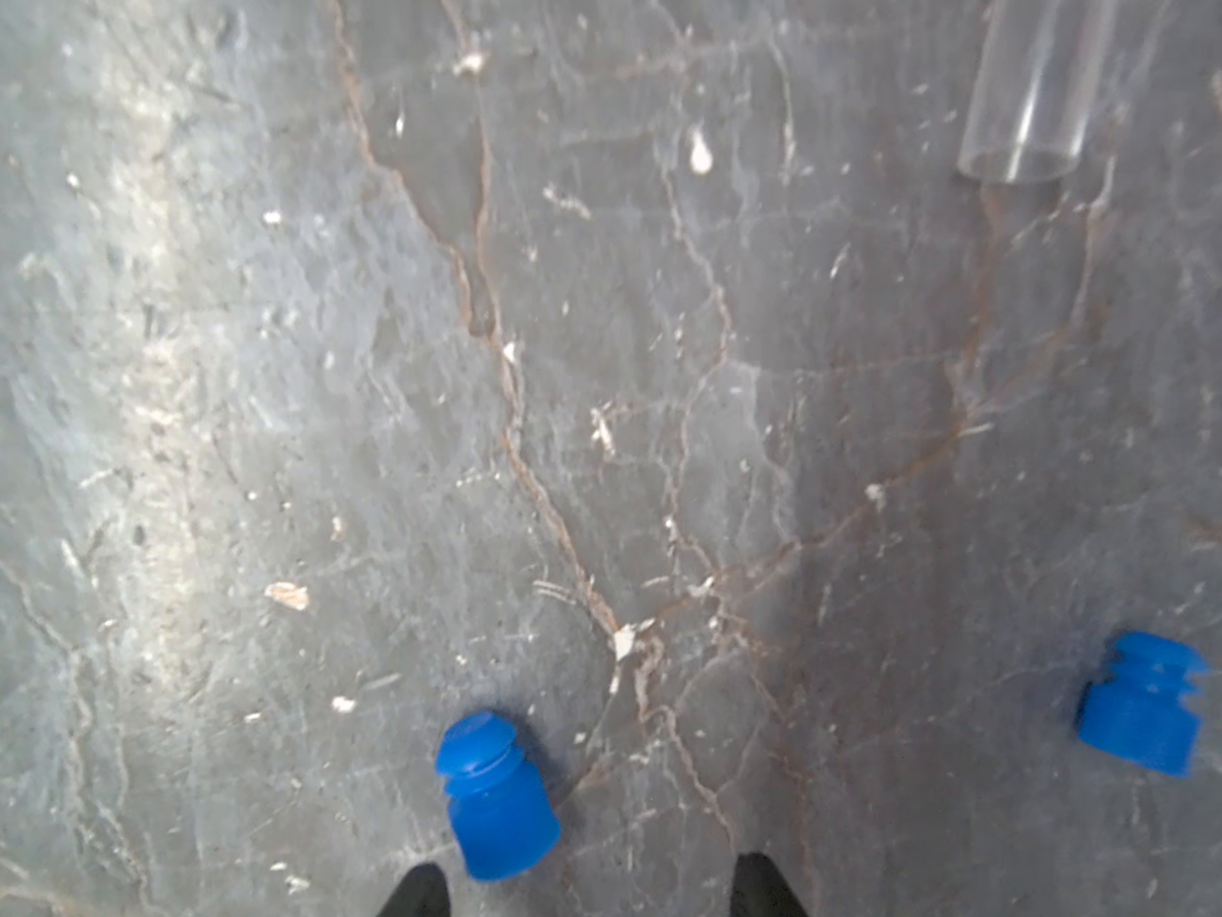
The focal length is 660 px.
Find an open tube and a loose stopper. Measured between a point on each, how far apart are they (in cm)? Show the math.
Open tube: at (1023, 97), depth ≈ 10.0 cm
Loose stopper: at (498, 796), depth ≈ 10.8 cm
Offset across the image ≈ 12.9 cm
Depth offset = 10.8 - 10.0 = 0.8 cm
Distance = sqrt(offset across the image^2 + depth offset^2) = sqrt(12.9^2 + 0.8^2) = 12.9 cm
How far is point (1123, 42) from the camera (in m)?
0.101
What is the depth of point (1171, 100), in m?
0.104
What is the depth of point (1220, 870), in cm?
13.7
